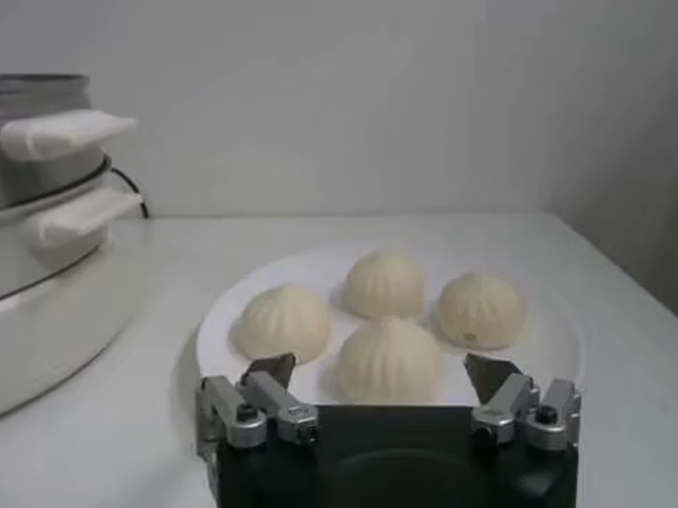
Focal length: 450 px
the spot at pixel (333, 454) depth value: 138 mm.
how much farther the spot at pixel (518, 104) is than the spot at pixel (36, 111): 310 mm.
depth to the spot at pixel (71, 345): 357 mm.
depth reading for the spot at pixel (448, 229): 657 mm.
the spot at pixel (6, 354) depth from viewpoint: 316 mm.
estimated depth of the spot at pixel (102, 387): 363 mm.
